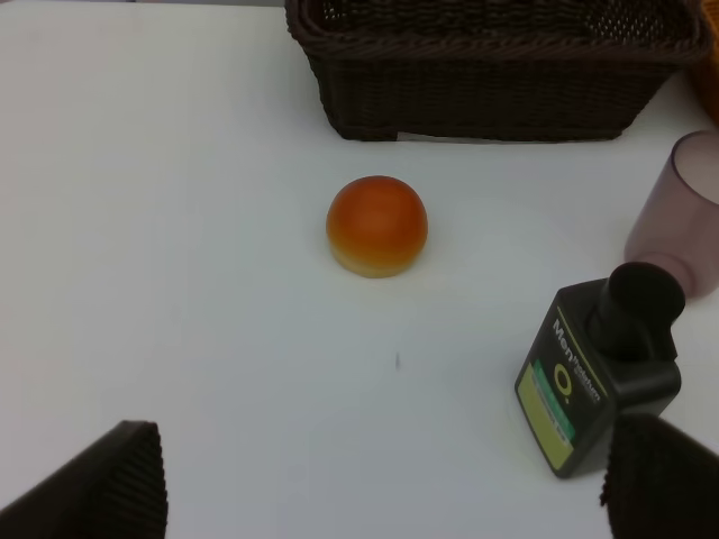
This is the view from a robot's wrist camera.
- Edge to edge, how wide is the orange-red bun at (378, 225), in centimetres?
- About 6.5 cm.
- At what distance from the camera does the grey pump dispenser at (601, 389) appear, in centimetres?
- About 30.6 cm.
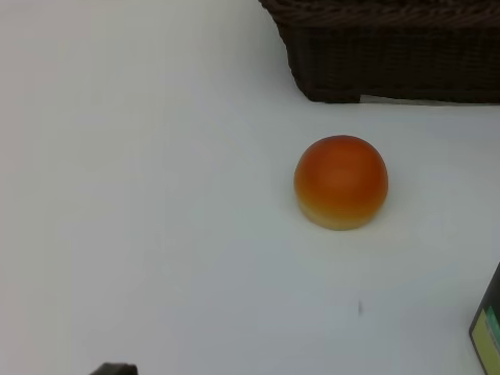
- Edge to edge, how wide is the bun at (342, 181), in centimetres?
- About 6.4 cm.
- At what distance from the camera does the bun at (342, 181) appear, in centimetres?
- About 42.0 cm.
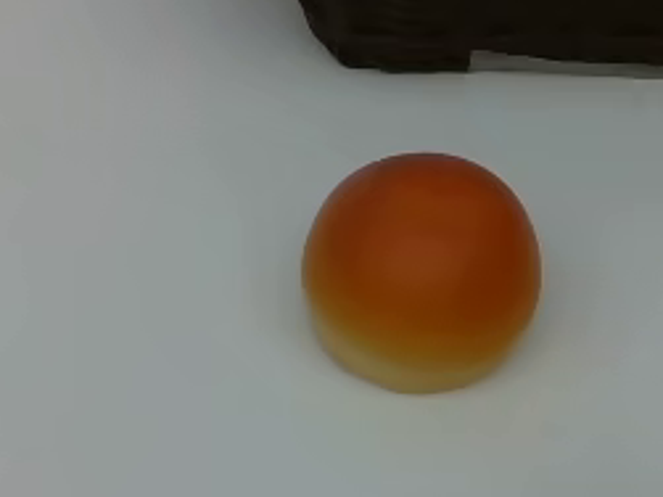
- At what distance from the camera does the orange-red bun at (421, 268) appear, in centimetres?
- About 42.1 cm.
